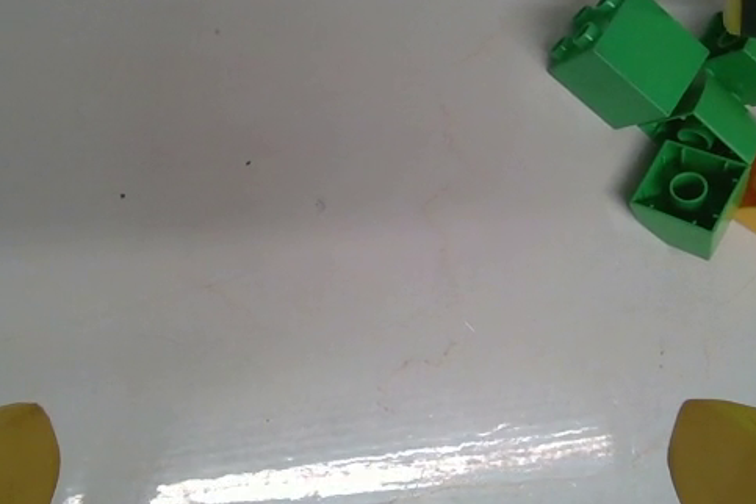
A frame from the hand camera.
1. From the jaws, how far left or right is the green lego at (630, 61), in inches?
3.8 inches right.
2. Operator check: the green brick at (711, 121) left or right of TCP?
Right.
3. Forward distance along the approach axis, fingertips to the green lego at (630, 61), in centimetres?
15.1 centimetres.
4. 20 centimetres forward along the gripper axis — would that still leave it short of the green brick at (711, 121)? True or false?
False.
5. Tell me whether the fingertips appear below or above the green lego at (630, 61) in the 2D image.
Below.
